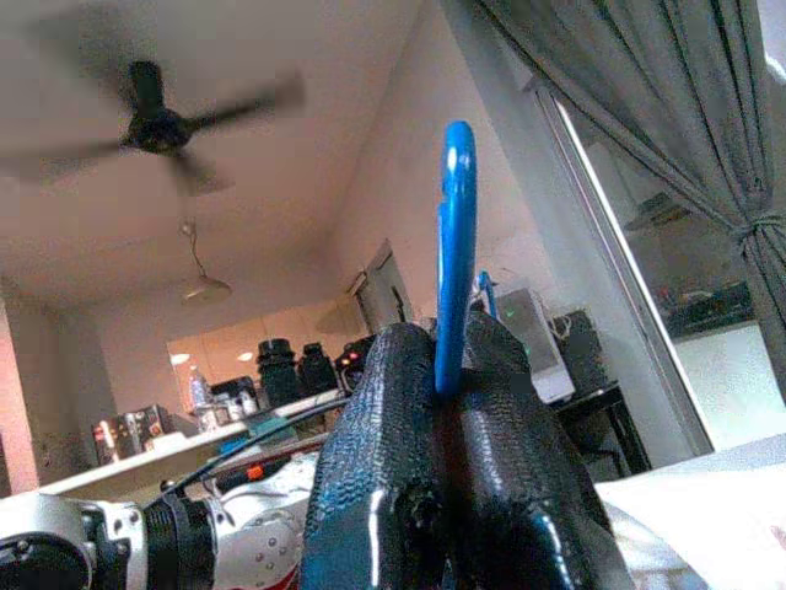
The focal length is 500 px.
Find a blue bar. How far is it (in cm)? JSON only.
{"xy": [455, 246], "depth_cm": 5.9}
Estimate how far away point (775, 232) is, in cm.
124.3
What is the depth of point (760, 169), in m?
1.248
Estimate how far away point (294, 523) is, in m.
0.283
